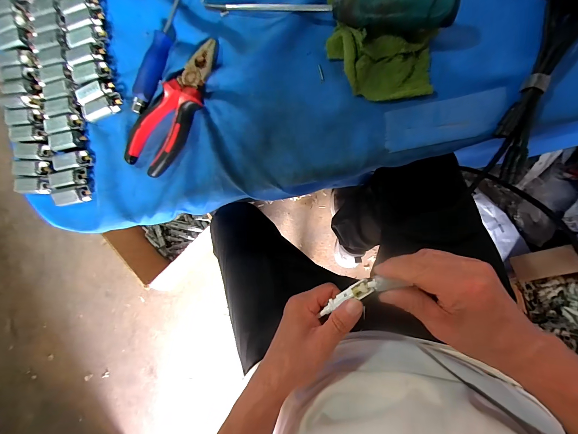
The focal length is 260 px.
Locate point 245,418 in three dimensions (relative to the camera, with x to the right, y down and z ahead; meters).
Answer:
(-0.041, 0.190, 0.249)

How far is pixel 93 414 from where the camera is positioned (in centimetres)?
104.0

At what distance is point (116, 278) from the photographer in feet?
3.427

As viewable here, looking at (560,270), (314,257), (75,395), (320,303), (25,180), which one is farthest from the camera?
(75,395)

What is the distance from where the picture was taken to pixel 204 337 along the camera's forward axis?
40.29 inches

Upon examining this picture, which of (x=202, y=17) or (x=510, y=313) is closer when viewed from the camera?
(x=510, y=313)

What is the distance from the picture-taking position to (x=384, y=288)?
0.250 m

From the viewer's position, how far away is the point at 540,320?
28.34 inches

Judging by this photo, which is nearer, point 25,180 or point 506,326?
point 506,326

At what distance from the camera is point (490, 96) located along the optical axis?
250 millimetres

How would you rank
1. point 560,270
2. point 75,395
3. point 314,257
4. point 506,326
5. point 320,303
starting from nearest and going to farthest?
point 506,326, point 320,303, point 560,270, point 314,257, point 75,395

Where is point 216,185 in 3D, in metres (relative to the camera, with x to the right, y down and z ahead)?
(-0.079, -0.034, 0.290)

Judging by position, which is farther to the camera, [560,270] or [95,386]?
[95,386]

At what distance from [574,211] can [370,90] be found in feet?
2.503

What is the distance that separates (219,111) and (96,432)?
1403mm

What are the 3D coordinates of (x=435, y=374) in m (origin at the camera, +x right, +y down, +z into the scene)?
(0.150, 0.161, 0.270)

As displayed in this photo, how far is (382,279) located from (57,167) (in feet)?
1.253

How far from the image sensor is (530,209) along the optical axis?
0.734 metres

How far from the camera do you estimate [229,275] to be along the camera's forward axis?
457mm

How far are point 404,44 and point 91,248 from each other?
1207 millimetres

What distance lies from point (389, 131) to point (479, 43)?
0.374 ft

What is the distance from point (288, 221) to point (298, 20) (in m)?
0.677

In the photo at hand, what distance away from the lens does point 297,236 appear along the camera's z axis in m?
0.918
